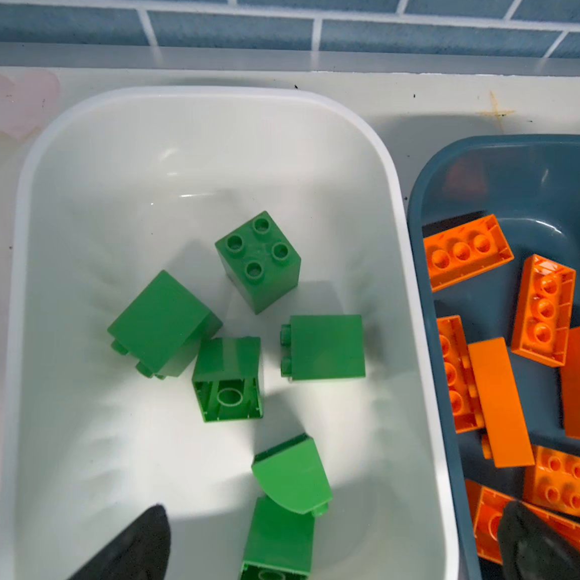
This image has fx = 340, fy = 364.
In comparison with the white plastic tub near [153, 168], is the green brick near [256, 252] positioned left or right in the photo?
right
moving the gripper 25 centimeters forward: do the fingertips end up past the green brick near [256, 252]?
yes
